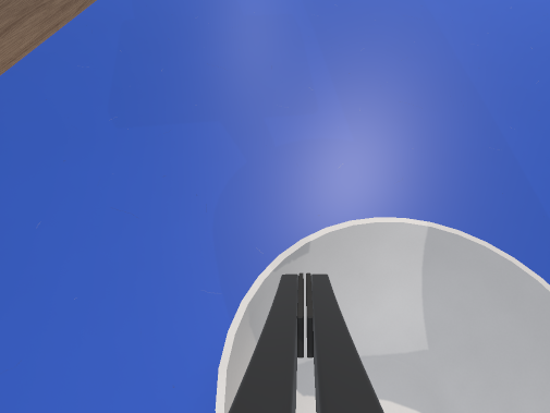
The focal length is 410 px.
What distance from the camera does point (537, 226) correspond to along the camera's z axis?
28.4 centimetres

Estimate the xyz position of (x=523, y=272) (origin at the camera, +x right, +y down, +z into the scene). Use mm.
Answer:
(116, 31, 184)

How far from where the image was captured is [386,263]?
0.214 meters

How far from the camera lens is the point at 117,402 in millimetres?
201

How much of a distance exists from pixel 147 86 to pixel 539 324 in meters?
0.337

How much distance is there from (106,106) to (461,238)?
0.956 ft

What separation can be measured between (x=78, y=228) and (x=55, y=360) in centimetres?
8.3

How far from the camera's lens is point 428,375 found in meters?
0.210

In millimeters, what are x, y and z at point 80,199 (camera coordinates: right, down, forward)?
(-129, -5, 279)

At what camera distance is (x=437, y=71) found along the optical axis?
1.352 feet

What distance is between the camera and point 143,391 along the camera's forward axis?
8.05 inches

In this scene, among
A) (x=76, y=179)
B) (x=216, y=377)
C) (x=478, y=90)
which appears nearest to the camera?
(x=216, y=377)

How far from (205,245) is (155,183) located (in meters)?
0.065

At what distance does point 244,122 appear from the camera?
1.118 ft

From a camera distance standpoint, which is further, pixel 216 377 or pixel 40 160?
pixel 40 160

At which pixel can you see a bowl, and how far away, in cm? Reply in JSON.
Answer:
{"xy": [450, 348], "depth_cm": 21.2}

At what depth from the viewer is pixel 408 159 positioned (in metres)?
0.322
